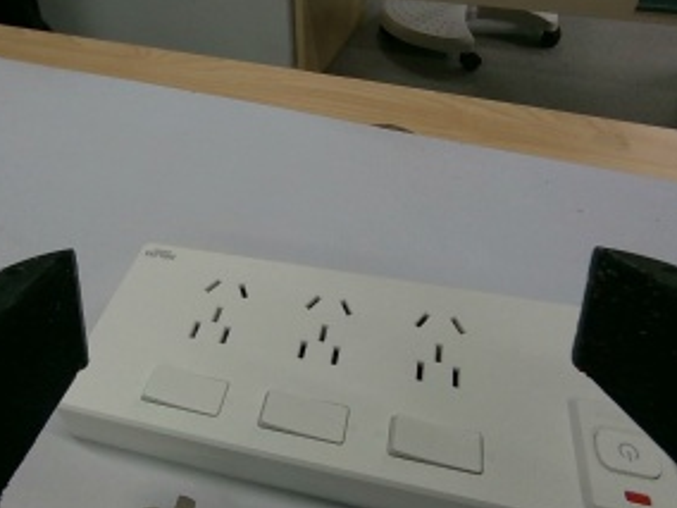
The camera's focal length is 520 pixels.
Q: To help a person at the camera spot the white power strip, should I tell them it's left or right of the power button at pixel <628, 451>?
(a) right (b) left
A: b
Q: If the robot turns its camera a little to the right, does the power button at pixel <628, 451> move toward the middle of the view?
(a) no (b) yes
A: b
